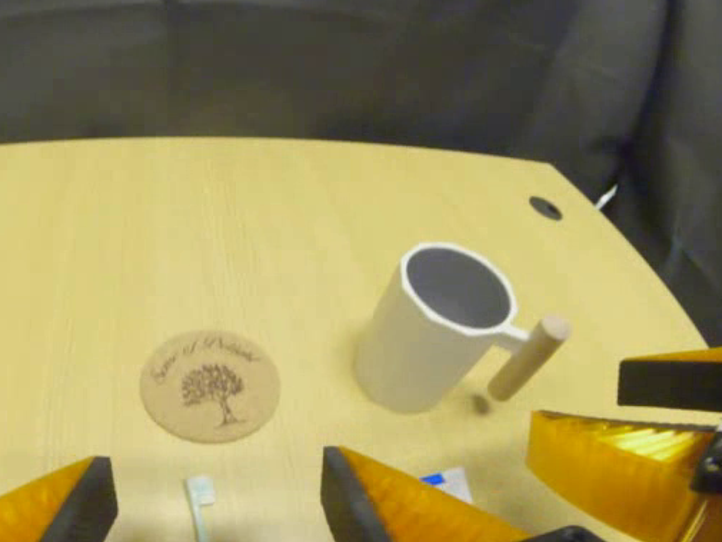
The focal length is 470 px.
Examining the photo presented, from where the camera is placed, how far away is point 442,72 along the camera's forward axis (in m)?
0.714

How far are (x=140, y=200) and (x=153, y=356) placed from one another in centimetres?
22.4

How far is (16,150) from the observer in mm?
454

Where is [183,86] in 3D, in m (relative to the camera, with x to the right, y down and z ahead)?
(-0.252, -0.328, 0.615)

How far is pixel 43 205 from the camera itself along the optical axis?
389mm

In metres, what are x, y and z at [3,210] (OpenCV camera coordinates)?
(-0.361, -0.076, 0.364)

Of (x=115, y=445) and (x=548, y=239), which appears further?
(x=548, y=239)

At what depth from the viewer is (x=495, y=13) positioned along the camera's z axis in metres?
0.648

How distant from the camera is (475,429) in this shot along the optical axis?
345 mm

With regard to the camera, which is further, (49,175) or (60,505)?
(49,175)

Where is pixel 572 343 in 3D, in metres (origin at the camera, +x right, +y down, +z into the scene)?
(0.235, 0.083, 0.455)

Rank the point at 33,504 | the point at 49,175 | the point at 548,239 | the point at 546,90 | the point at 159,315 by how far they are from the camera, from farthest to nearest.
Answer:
the point at 546,90
the point at 548,239
the point at 49,175
the point at 159,315
the point at 33,504

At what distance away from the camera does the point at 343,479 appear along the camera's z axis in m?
0.128

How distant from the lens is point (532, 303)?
48.8 cm

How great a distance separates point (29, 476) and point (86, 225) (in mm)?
282

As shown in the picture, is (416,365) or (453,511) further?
(416,365)

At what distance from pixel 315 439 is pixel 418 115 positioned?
25.81 inches

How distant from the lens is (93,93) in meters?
0.563

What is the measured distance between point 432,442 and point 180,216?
1.102ft

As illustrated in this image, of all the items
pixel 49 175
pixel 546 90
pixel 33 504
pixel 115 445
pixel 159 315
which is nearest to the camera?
pixel 33 504

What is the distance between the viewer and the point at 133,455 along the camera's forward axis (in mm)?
242

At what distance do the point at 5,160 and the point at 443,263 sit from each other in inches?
20.86

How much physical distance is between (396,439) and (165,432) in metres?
0.165
